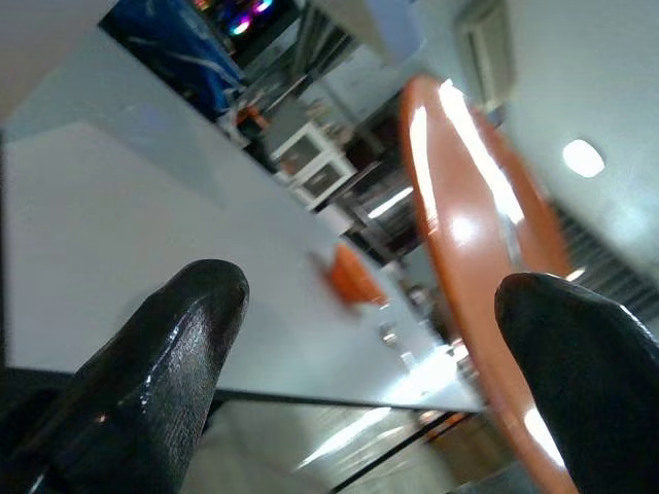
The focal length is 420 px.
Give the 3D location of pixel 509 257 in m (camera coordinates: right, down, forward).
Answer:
(0.100, 0.005, 0.238)

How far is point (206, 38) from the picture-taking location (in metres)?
0.865

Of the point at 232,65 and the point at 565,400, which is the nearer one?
the point at 565,400

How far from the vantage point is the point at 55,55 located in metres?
0.236

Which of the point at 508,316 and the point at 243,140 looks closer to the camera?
the point at 508,316

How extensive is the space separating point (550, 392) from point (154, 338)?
74 mm

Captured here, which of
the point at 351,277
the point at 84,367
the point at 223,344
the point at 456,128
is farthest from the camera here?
the point at 351,277

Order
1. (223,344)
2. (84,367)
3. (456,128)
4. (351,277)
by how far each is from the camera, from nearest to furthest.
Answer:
(84,367) < (223,344) < (456,128) < (351,277)

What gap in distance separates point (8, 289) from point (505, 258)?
0.272m

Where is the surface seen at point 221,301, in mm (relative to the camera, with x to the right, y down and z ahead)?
(-23, 11, 85)

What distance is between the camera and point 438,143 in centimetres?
22.3

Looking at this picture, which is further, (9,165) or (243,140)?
(243,140)

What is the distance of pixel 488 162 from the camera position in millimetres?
274

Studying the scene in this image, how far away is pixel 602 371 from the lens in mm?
68

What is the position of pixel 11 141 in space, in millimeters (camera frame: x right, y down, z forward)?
(-239, -80, 306)

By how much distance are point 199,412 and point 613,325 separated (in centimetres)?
7.5

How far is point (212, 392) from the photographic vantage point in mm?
89

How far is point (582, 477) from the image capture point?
7.4cm

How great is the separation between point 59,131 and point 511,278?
1.357 ft

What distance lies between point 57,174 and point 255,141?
2.343 ft

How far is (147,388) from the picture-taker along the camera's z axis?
6.1 centimetres

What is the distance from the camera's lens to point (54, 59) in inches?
9.35
